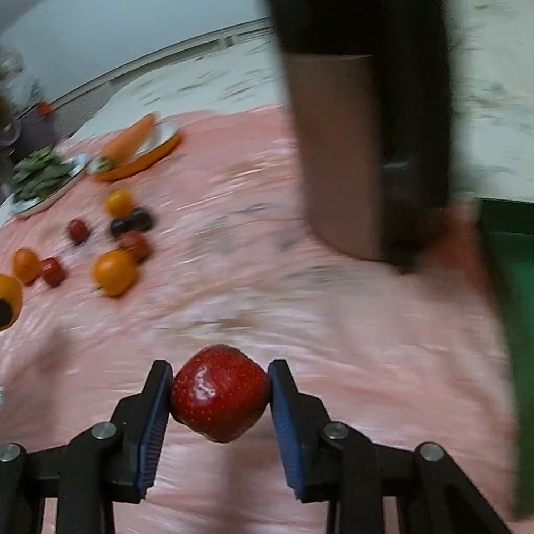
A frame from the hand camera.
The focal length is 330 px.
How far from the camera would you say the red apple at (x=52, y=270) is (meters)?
0.320 meters
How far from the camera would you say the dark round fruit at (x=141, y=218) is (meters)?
0.330 meters
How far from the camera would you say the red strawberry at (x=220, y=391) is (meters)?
0.101 meters
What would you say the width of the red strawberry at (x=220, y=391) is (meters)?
0.032 meters
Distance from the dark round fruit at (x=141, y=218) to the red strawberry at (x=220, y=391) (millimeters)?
264 millimeters
